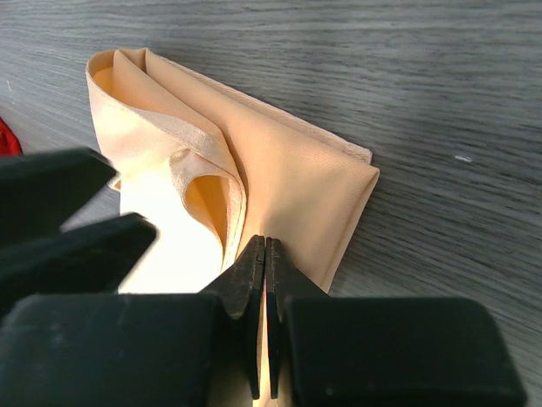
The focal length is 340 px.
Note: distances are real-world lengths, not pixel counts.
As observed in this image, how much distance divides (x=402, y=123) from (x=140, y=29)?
0.15 meters

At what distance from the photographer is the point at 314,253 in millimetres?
128

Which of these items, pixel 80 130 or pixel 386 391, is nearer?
pixel 386 391

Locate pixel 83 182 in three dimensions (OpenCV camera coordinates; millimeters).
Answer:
(-66, -7, 119)

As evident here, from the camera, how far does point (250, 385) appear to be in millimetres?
72

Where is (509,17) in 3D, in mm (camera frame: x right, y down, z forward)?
(56, -43, 79)

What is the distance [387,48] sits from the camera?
9.9 cm

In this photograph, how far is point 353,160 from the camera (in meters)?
0.11

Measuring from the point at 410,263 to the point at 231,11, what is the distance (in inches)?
4.53

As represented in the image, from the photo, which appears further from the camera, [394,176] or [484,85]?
[394,176]

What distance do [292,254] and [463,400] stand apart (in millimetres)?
107

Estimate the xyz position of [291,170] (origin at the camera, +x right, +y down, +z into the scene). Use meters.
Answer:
(0.007, -0.012, 0.124)

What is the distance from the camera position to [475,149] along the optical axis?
91 mm

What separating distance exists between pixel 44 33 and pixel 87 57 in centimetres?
7.1

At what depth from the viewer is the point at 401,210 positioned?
110 millimetres

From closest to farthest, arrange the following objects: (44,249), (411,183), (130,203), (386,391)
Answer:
(386,391) → (44,249) → (411,183) → (130,203)

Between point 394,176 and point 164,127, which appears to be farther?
point 164,127

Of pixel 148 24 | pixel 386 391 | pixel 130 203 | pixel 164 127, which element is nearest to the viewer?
pixel 386 391

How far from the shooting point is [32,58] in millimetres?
291

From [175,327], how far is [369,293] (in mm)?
107

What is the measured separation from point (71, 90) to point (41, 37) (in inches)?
2.15

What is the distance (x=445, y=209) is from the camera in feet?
0.33

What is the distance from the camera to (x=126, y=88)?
16.1cm
